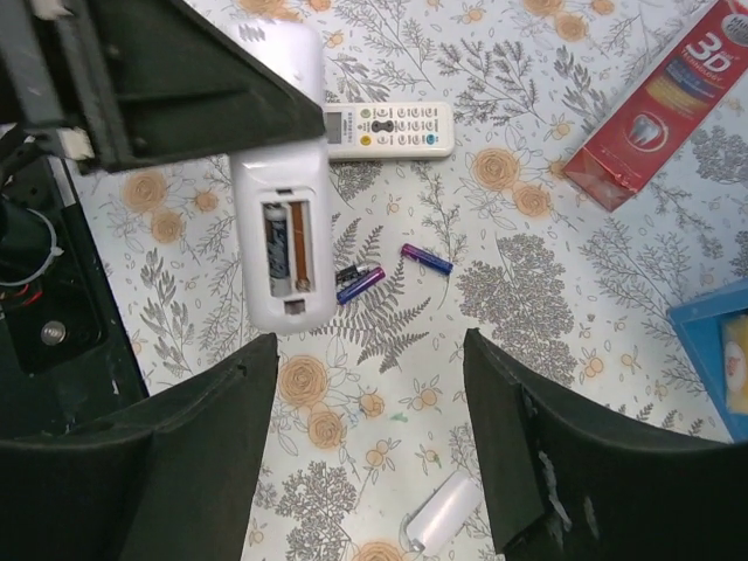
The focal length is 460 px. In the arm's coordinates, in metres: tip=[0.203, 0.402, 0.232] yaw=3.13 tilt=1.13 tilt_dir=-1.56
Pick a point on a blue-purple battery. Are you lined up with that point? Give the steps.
Blue-purple battery: at (424, 257)
Going straight down, the gripper lands at: (382, 380)
Error right in the image ≈ 0.034 m
Error up in the image ≈ 0.095 m
Image right, in the arm's axes = (cos(yaw), sin(yaw)) = (cos(3.13), sin(3.13)) = (-1.000, 0.012)
Image up, in the arm's axes = (-sin(yaw), cos(yaw)) = (-0.012, -1.000)
Move = error right * image right + error up * image up = 0.034 * (-1.000, 0.012) + 0.095 * (-0.012, -1.000) = (-0.035, -0.095) m
New position = tip + move = (0.203, 0.402) + (-0.035, -0.095) = (0.168, 0.307) m
Length of the move = sqrt((-0.035)^2 + (-0.095)^2) = 0.101 m
Lined up (within 0.02 m)? 0.101 >= 0.02, so no
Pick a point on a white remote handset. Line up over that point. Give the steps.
White remote handset: at (282, 198)
Going straight down, the gripper lands at: (382, 380)
Error right in the image ≈ -0.042 m
Error up in the image ≈ 0.071 m
Image right, in the arm's axes = (cos(yaw), sin(yaw)) = (cos(3.13), sin(3.13)) = (-1.000, 0.012)
Image up, in the arm's axes = (-sin(yaw), cos(yaw)) = (-0.012, -1.000)
Move = error right * image right + error up * image up = -0.042 * (-1.000, 0.012) + 0.071 * (-0.012, -1.000) = (0.041, -0.072) m
New position = tip + move = (0.203, 0.402) + (0.041, -0.072) = (0.244, 0.330) m
Length of the move = sqrt(0.041^2 + (-0.072)^2) = 0.083 m
Lined up before moving (within 0.02 m)? 0.083 >= 0.02, so no
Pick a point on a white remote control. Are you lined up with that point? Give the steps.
White remote control: at (365, 131)
Going straight down, the gripper lands at: (382, 380)
Error right in the image ≈ -0.014 m
Error up in the image ≈ 0.198 m
Image right, in the arm's axes = (cos(yaw), sin(yaw)) = (cos(3.13), sin(3.13)) = (-1.000, 0.012)
Image up, in the arm's axes = (-sin(yaw), cos(yaw)) = (-0.012, -1.000)
Move = error right * image right + error up * image up = -0.014 * (-1.000, 0.012) + 0.198 * (-0.012, -1.000) = (0.012, -0.198) m
New position = tip + move = (0.203, 0.402) + (0.012, -0.198) = (0.215, 0.204) m
Length of the move = sqrt(0.012^2 + (-0.198)^2) = 0.198 m
Lined up (within 0.02 m)? 0.198 >= 0.02, so no
